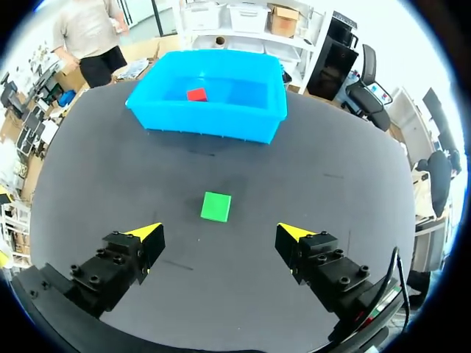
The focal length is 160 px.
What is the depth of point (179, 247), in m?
0.174
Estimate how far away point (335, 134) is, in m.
0.238
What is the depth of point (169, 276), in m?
0.159
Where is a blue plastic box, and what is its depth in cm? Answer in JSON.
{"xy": [244, 108], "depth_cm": 16.7}
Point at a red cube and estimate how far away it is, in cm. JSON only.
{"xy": [196, 95], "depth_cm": 22.6}
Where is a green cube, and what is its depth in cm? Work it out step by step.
Pixel: (216, 204)
Edges: (203, 204), (229, 209)
Span in the image = √((229 - 203)² + (209 - 204)²) = 26 px
Real span ≈ 2.9 cm
Depth = focal length · real span / span in the image = 160 · 2.9 / 26 = 17.8 cm
